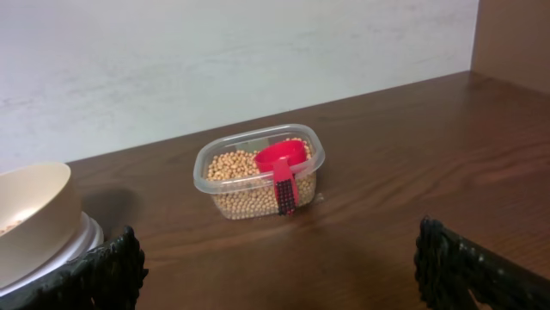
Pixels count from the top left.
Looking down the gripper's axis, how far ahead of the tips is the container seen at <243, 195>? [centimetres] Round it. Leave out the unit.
20
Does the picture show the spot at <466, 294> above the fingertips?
no
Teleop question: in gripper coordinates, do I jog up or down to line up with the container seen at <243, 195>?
down
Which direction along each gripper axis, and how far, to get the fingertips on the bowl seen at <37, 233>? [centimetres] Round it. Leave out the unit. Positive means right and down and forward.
(-23, 11, 14)
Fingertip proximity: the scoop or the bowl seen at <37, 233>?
scoop
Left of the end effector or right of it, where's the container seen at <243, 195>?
left
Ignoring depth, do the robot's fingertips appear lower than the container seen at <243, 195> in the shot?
yes
